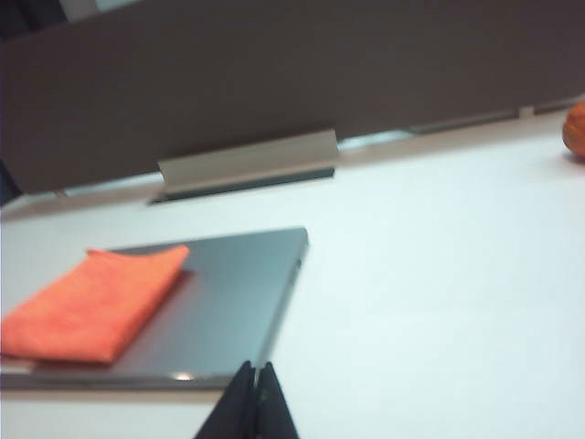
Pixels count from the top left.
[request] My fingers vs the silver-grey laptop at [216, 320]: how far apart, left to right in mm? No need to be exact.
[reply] left 71 millimeters
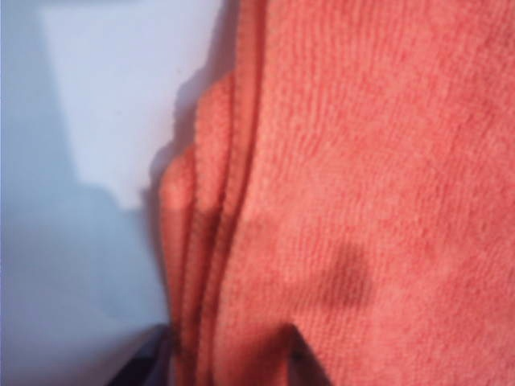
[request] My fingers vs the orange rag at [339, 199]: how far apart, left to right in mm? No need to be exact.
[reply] right 29 millimeters
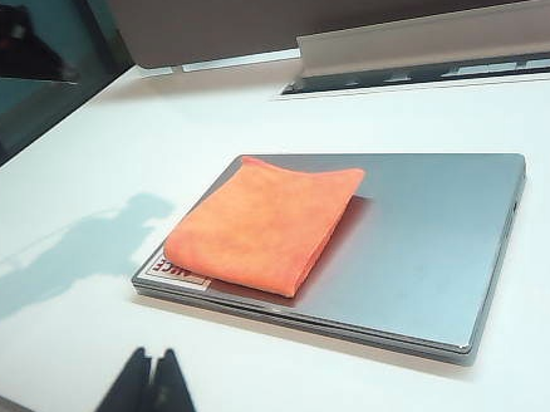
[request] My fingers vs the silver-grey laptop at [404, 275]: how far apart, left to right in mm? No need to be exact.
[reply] right 156 millimeters
